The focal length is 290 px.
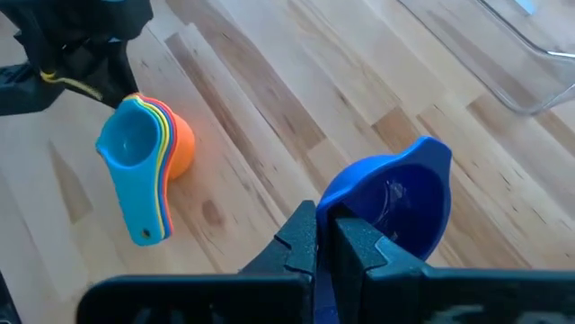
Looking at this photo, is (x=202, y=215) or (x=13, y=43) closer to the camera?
(x=202, y=215)

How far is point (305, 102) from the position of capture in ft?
1.09

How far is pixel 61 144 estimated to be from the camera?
366 mm

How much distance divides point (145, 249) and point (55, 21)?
232 millimetres

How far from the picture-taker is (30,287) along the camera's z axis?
1.101ft

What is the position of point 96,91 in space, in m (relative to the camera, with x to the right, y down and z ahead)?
(-0.187, -0.068, 0.276)

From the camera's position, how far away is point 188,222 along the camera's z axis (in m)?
0.33

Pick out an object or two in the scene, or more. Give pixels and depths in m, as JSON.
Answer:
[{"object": "bowl", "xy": [395, 202], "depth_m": 0.122}]

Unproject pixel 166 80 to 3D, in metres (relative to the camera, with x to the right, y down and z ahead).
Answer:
(-0.158, -0.103, 0.363)

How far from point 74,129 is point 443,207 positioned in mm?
426

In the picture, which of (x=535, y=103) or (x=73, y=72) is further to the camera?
(x=535, y=103)

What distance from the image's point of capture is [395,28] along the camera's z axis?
33.5 cm

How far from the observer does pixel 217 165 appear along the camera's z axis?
33.3 cm

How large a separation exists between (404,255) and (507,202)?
28.8cm

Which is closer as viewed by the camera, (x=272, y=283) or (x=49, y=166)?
(x=272, y=283)

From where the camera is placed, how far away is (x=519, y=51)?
31.0 cm

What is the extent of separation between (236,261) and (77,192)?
0.22 metres

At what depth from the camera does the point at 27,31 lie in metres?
0.23
